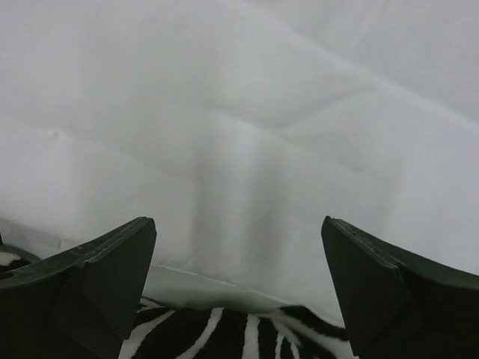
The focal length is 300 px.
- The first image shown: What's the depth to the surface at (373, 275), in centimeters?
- 8.8 cm.
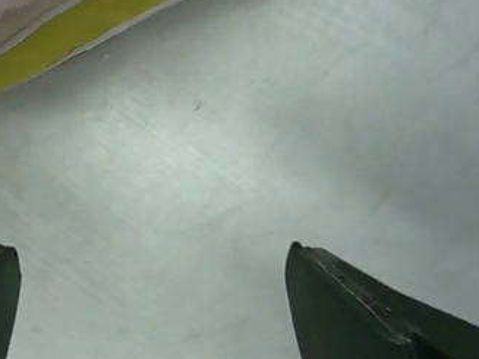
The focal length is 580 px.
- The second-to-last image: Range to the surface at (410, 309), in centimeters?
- 7.0 cm.
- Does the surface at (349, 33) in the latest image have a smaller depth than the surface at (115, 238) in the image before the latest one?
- No.
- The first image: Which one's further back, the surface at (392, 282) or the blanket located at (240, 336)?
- The blanket located at (240, 336).
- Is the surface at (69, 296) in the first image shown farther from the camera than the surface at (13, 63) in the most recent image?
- No.
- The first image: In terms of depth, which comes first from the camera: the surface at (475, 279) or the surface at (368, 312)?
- The surface at (475, 279).
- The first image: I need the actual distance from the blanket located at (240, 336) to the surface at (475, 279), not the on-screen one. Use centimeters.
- 29.4 cm.
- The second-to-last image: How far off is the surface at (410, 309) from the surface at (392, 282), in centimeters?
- 0.8 cm.
